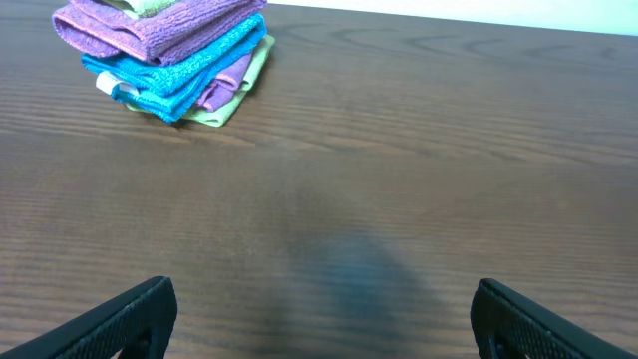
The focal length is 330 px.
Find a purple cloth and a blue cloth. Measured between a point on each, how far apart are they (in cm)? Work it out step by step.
Purple cloth: pixel (217, 94), depth ~ 31.6 cm
Blue cloth: pixel (171, 85), depth ~ 27.1 cm
Difference in the image plane ~ 2.5 cm
Depth difference = 31.6 - 27.1 = 4.5 cm
Total distance = sqrt(difference in the image plane**2 + depth difference**2) = sqrt(2.5**2 + 4.5**2) = 5.1 cm
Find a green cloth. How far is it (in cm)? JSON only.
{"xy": [213, 119], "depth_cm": 31.9}
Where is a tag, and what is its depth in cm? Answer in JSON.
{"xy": [107, 81], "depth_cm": 25.6}
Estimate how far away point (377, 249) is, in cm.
24.7
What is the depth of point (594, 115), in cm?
40.2
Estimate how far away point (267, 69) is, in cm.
39.6
